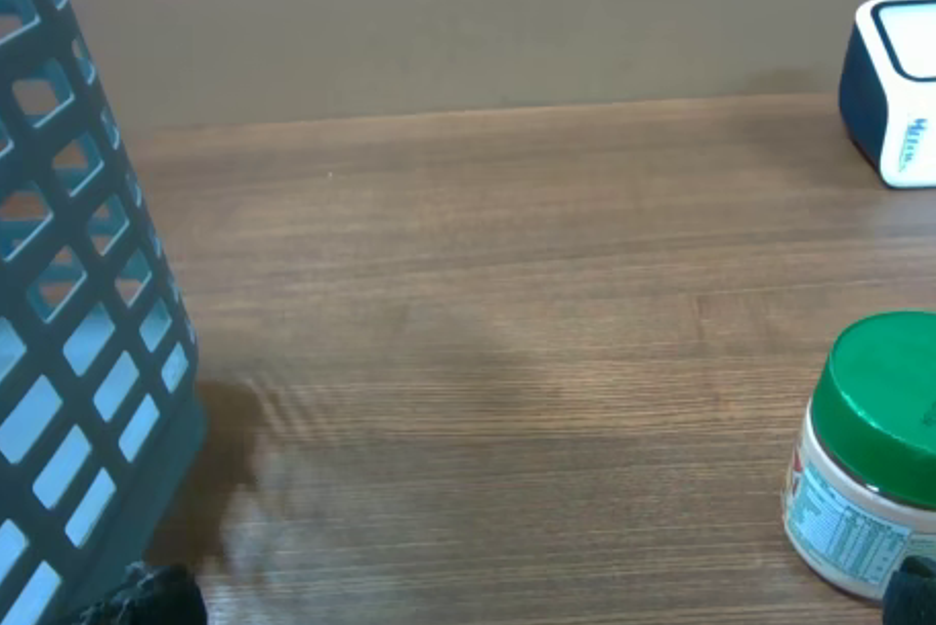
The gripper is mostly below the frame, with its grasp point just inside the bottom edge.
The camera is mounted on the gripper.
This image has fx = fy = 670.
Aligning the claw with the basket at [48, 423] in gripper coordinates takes 15.6 centimeters left and 3.5 centimeters down.
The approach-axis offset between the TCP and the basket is 10.5 centimeters.
